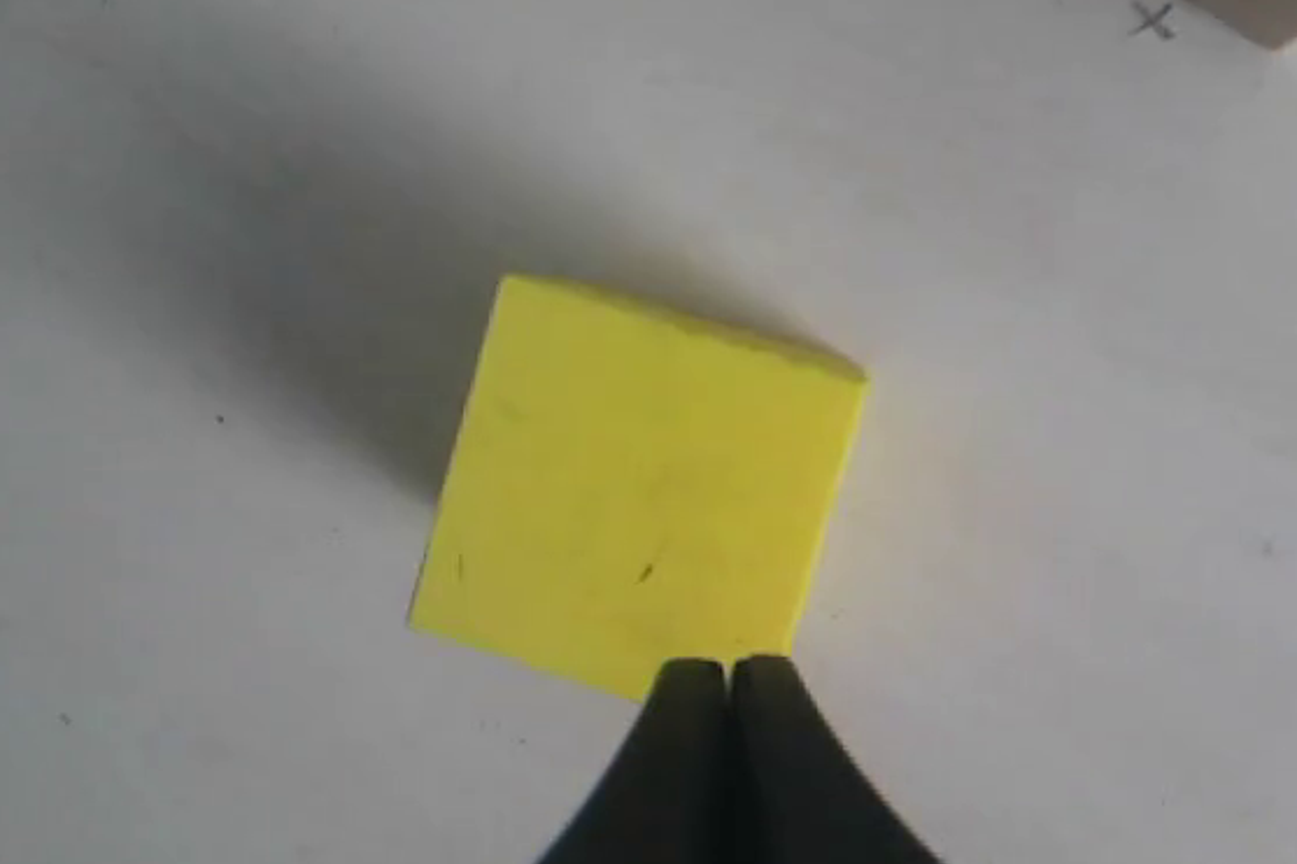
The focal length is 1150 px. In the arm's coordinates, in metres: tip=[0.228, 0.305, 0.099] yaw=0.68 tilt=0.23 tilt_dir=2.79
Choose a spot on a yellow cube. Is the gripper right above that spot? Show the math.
Yellow cube: pixel (653, 452)
Going straight down, the gripper lands at: (761, 594)
Error right in the image: about -0.017 m
Error up in the image: about 0.020 m
Image right, in the arm's axes = (cos(yaw), sin(yaw)) = (cos(0.68), sin(0.68)) = (0.778, 0.629)
Image up, in the arm's axes = (-sin(yaw), cos(yaw)) = (-0.629, 0.778)
Move = error right * image right + error up * image up = -0.017 * (0.778, 0.629) + 0.020 * (-0.629, 0.778) = (-0.026, 0.005) m
Target = tip + move = (0.228, 0.305) + (-0.026, 0.005) = (0.202, 0.310) m
Length of the move = sqrt((-0.026)^2 + 0.005^2) = 0.026 m
Lined up (within 0.02 m)? 0.026 >= 0.02, so no
